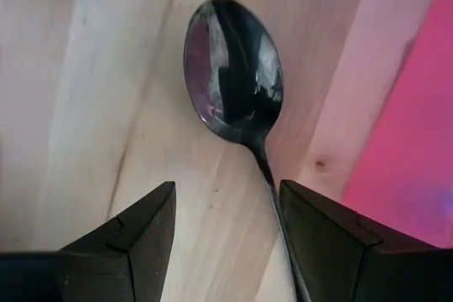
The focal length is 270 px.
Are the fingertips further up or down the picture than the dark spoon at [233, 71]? down
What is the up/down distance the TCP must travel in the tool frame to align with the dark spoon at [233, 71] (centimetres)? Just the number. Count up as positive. +4.6
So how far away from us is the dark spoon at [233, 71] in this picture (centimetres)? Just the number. 12.4
